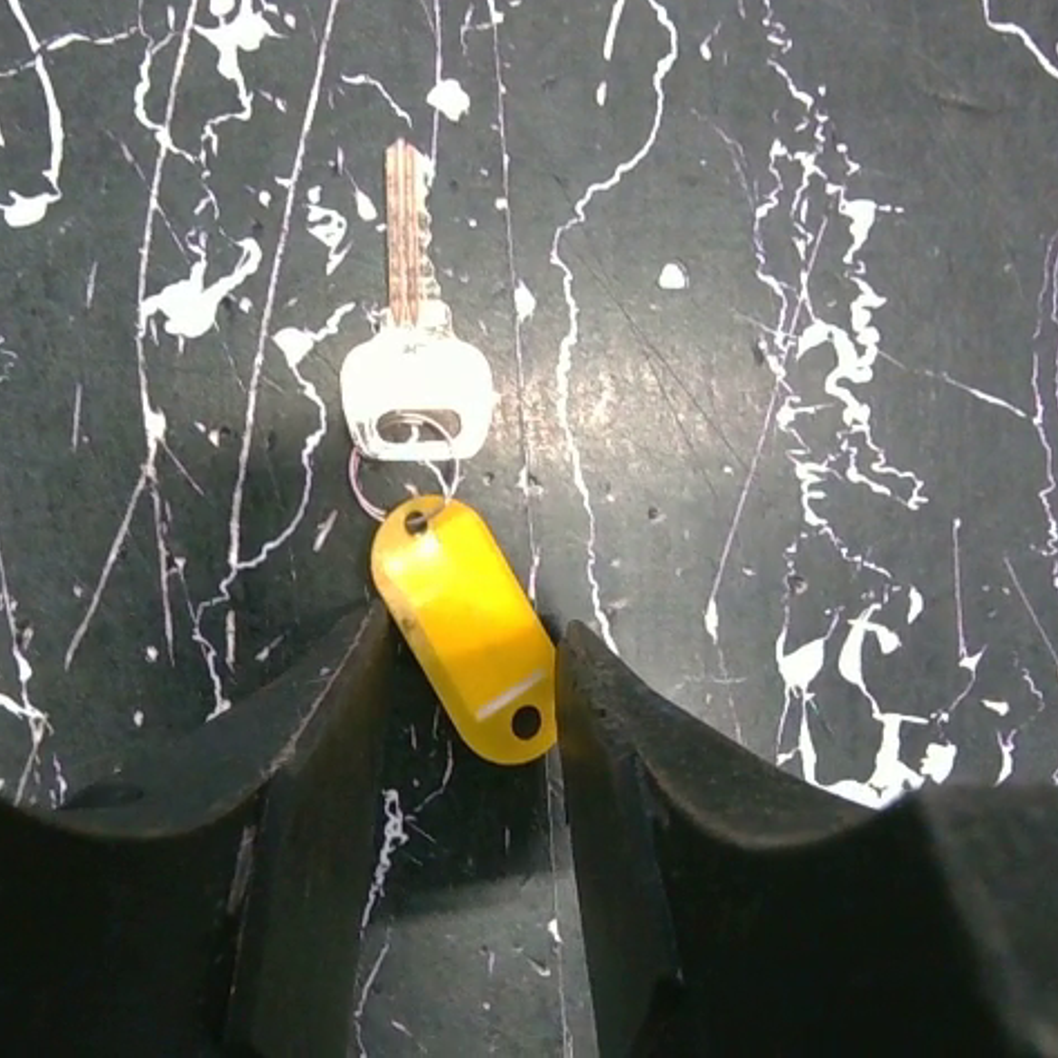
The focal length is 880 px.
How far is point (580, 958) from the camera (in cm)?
15.9
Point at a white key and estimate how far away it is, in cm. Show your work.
Position in the image: (414, 365)
Endpoints: (418, 150), (418, 459)
Size in pixels = 459 - 150 = 309 px
Actual size: about 5.2 cm
Depth = focal length * actual size / size in pixels = 880 * 5.2 / 309 = 14.8 cm
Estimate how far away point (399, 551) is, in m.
0.142
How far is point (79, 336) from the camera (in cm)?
14.3
